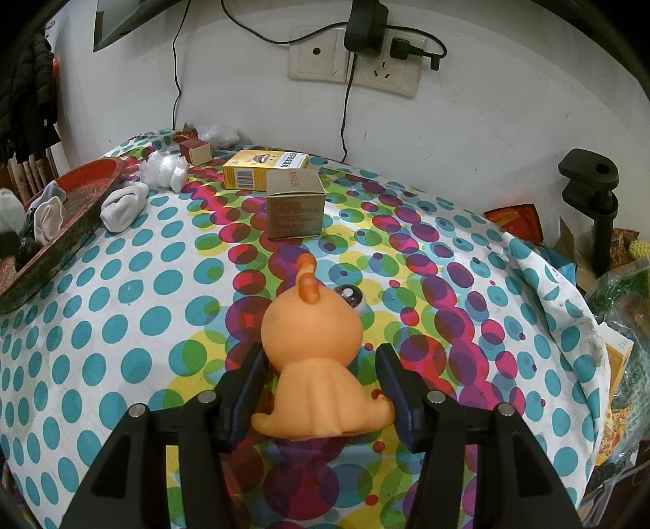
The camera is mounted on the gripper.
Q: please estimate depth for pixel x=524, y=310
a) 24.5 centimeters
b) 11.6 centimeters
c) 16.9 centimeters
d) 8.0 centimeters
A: c
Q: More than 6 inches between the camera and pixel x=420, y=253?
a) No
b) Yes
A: b
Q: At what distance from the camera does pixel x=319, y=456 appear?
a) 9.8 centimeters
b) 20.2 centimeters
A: a
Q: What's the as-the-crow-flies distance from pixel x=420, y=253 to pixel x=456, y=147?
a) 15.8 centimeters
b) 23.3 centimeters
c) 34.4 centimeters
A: a
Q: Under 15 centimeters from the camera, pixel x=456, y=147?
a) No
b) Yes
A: a
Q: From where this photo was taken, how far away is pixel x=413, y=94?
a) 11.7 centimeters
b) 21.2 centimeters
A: b
